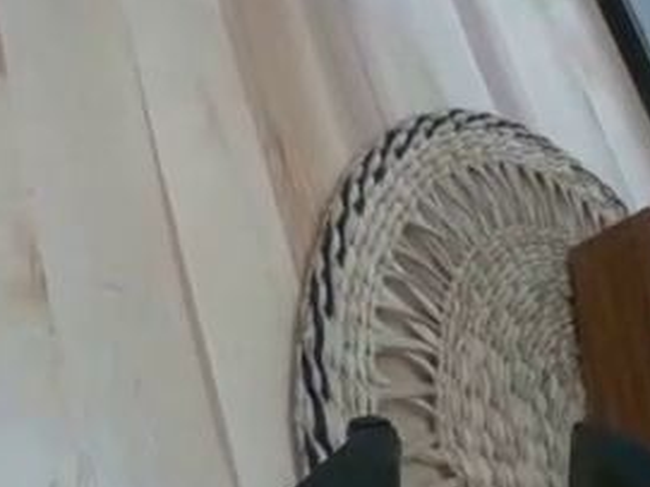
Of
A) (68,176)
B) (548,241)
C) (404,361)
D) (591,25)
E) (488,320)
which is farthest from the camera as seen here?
(591,25)

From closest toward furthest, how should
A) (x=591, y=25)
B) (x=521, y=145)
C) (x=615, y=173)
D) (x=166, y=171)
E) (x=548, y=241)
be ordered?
1. (x=166, y=171)
2. (x=548, y=241)
3. (x=521, y=145)
4. (x=615, y=173)
5. (x=591, y=25)

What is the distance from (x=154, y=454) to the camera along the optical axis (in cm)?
20.9

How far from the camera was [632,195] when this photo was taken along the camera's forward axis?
50.1cm

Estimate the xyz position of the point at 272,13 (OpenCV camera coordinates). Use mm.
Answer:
(-20, -95, 338)

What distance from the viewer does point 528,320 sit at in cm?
34.5

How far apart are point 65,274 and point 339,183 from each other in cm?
12.1

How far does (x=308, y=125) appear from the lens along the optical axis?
12.50 inches

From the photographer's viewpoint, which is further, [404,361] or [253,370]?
[404,361]

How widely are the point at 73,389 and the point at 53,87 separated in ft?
0.312

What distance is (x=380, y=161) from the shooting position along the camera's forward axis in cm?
32.9

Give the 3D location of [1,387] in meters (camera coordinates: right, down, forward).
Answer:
(-0.077, 0.035, 0.194)

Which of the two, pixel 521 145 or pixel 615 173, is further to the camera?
pixel 615 173

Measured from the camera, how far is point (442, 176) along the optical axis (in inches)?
13.89

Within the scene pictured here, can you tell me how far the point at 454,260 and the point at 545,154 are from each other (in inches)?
5.31

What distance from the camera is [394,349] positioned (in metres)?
0.280

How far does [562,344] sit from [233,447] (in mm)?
188

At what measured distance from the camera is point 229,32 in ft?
1.027

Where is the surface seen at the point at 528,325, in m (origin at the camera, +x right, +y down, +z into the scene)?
(0.092, 0.037, 0.342)

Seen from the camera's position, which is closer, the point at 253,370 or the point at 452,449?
the point at 253,370

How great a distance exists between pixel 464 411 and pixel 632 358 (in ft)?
0.315

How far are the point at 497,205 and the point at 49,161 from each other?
21.5 centimetres

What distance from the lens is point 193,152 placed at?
271 millimetres
